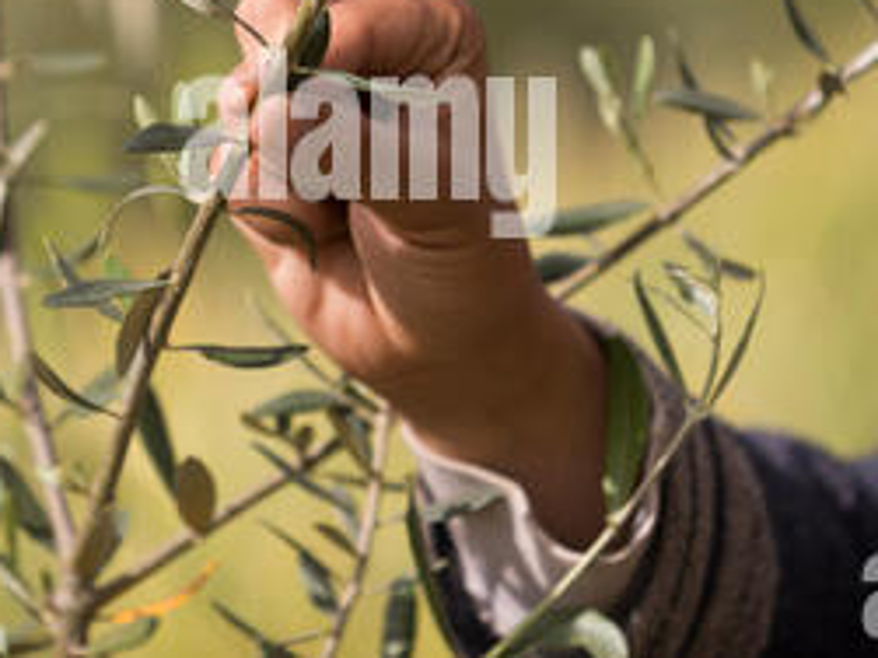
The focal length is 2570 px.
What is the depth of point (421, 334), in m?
0.750
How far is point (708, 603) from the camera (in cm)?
89.0
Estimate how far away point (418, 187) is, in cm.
69.1
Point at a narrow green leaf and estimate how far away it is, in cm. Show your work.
Location: (624, 425)
Endpoints: (620, 509), (624, 341)
Apparent span = sqrt((624 - 620)^2 + (509 - 341)^2) = 168 px
Actual span ≈ 4.9 cm
Distance from the camera = focal length * actual span / apparent span = 2570 * 4.9 / 168 = 75.0 cm
